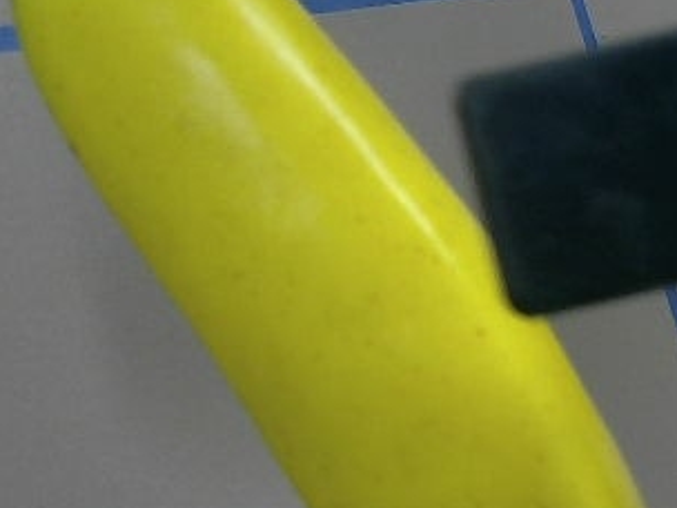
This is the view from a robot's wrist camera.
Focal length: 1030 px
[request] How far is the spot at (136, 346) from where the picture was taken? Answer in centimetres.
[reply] 39.9 cm
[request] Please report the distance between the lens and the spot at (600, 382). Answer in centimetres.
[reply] 51.8 cm
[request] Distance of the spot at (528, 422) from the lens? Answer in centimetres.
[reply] 12.1 cm
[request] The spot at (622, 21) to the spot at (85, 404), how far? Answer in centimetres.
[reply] 36.5 cm
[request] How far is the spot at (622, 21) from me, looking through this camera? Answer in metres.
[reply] 0.574 m
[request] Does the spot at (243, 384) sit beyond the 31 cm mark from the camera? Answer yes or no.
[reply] no
